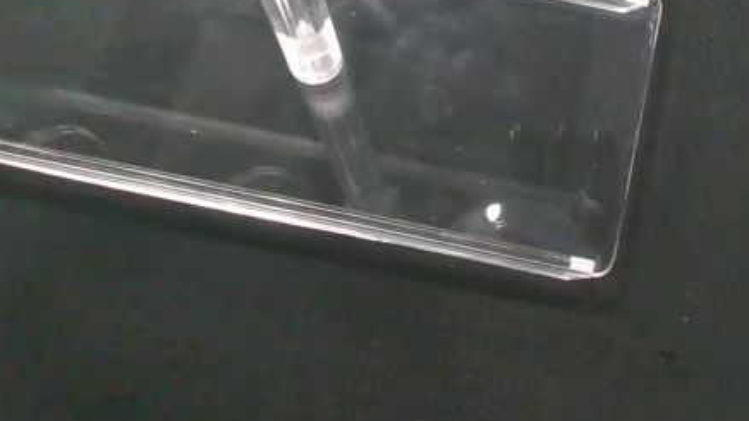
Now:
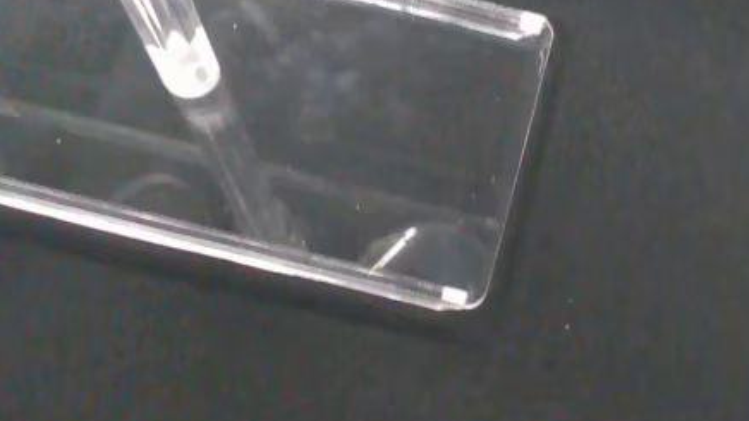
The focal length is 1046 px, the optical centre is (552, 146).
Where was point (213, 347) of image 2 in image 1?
[338, 328]
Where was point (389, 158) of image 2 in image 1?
[503, 142]
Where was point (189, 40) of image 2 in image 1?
[317, 27]
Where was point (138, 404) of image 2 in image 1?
[267, 383]
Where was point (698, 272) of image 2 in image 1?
out of view
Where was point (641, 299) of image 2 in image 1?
out of view
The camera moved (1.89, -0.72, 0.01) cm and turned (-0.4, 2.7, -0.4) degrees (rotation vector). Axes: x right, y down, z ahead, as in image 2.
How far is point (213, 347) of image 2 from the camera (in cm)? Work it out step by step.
Same point in image 1: (338, 328)
Lens distortion: small
Without the rotation = (338, 328) rotated by (0.4, -2.7, 0.4) degrees = (285, 321)
Parallax in x = 285 - 213 = 72 px
Pixels from centre = 285 - 552 = -267 px
Depth = (focal length · move right - pixels from centre · move ahead) / parallax = (1046 · 1.89 - (-267) · 0.01) / 72 = (1976.94 - (-2.67)) / 72 = 1979.61 / 72 = 27.5 cm
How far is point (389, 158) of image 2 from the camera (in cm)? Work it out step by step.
Same point in image 1: (503, 142)
Lens distortion: small
Without the rotation = (503, 142) rotated by (0.4, -2.7, 0.4) degrees = (454, 134)
Parallax in x = 454 - 389 = 65 px
Pixels from centre = 454 - 552 = -98 px
Depth = (focal length · move right - pixels from centre · move ahead) / parallax = (1046 · 1.89 - (-98) · 0.01) / 65 = (1976.94 - (-0.98)) / 65 = 1977.92 / 65 = 30.4 cm
